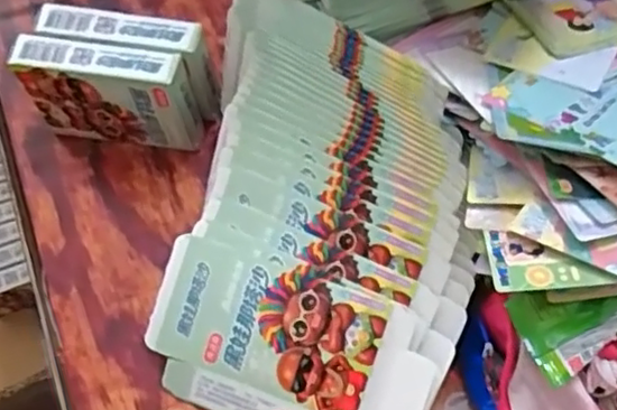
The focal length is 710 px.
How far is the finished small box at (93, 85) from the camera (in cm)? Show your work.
Edge pixels: (8, 67), (192, 93)
Physical size ≈ 10.8 cm
Apparent size = √((192 − 8)² + (93 − 67)²) = 186 px
Depth = focal length × physical size ÷ apparent size = 710 × 10.8 ÷ 186 = 41.2 cm
